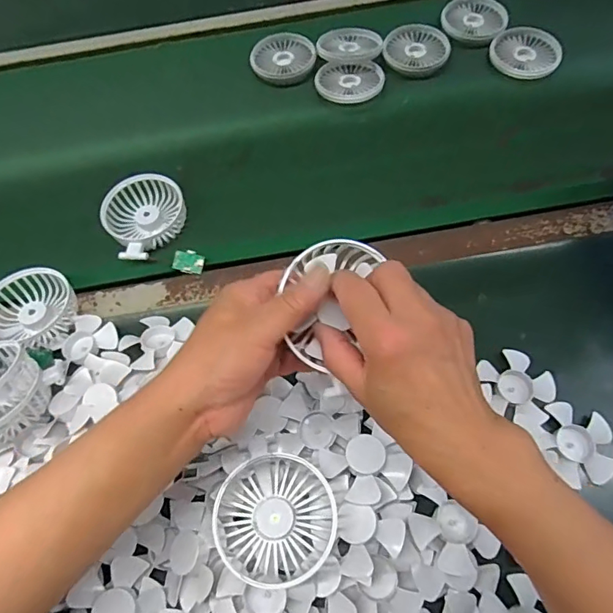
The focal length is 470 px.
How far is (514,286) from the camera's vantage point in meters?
0.479

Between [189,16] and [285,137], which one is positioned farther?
[189,16]

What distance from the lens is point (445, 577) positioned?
1.188 ft

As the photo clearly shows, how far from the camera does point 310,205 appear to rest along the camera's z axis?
0.543 meters

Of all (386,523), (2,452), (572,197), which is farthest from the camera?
(572,197)

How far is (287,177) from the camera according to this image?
558 millimetres

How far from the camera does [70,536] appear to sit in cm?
27.0

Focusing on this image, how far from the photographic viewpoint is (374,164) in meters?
0.565

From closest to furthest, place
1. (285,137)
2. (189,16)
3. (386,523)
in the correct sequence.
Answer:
1. (386,523)
2. (285,137)
3. (189,16)

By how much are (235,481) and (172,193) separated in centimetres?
32.7

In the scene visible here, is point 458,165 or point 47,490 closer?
point 47,490

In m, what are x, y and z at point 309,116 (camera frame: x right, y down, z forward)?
(0.004, -0.244, 0.608)

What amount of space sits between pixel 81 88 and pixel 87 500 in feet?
1.931

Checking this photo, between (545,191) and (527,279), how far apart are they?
12.6 centimetres

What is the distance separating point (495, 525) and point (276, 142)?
48.0 cm

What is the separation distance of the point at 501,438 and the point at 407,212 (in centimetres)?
32.8

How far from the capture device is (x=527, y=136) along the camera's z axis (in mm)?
579

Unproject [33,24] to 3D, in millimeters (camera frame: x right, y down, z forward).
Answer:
(-405, -420, 704)

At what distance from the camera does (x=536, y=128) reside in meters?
0.581

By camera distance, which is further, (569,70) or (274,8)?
(274,8)

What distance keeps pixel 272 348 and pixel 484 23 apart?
0.613 meters

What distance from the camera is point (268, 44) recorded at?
658 millimetres

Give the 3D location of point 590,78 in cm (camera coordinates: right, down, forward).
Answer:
(35.5, -28.5, 59.3)
